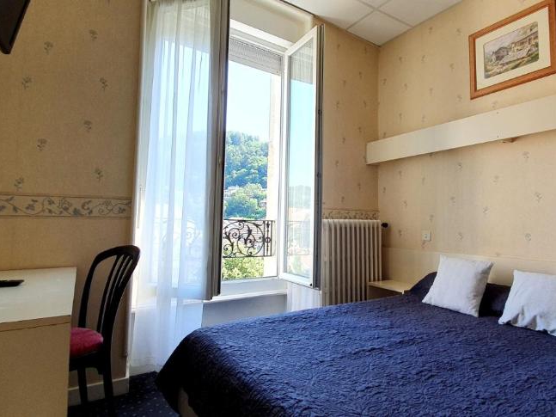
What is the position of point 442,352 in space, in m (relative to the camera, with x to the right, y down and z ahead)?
(0.73, 0.64, 1.45)

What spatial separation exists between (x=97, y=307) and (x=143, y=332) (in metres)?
0.31

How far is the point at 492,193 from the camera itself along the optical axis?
7.88 ft

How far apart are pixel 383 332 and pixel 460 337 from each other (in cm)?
38

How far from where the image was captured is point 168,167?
7.65ft

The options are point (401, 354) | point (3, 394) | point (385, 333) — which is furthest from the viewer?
point (385, 333)

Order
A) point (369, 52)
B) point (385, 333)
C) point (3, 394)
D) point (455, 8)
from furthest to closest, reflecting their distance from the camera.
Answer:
point (369, 52)
point (455, 8)
point (385, 333)
point (3, 394)

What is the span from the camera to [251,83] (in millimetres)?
3191

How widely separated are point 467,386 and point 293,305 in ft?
6.54

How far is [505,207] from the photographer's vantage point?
2.31m

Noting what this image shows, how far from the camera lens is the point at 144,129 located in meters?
2.42

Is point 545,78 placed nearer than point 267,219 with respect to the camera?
Yes

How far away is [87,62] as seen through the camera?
232 centimetres

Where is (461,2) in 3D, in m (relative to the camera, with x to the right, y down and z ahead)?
(1.51, -1.69, 2.66)

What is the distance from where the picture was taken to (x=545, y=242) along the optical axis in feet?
6.82

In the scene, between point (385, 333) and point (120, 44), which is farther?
point (120, 44)

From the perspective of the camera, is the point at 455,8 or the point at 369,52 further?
the point at 369,52

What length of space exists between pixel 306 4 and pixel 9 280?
2820mm

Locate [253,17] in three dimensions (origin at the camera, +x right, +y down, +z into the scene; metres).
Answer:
(-0.18, -1.64, 3.04)

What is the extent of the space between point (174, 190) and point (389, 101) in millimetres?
2265

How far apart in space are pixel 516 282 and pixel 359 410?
1.52m

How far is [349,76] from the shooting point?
3345 millimetres

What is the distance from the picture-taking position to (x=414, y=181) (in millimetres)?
3024
